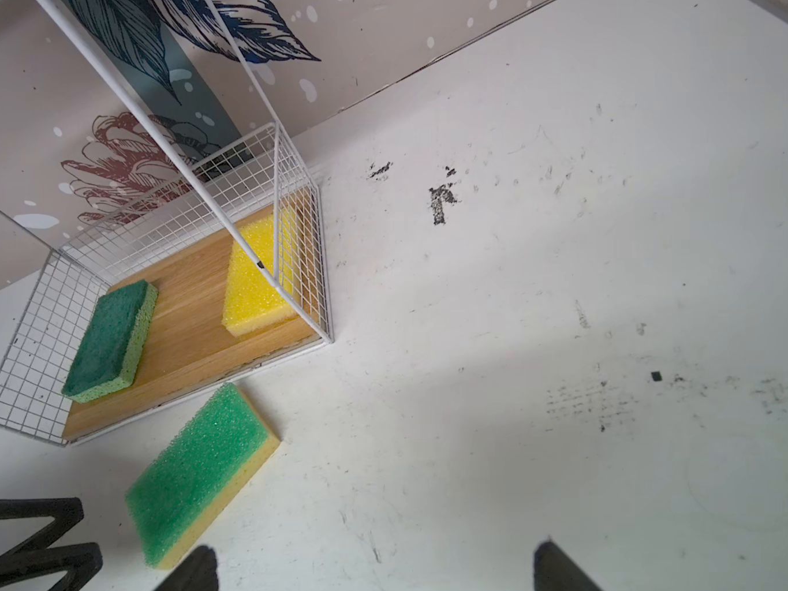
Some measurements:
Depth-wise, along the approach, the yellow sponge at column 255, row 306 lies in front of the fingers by 10 in.
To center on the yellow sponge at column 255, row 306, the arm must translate left.
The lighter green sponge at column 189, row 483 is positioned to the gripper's left.
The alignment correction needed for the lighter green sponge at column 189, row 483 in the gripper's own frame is 5 in to the left and 5 in down.
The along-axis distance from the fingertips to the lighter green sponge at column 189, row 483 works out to 6 in.
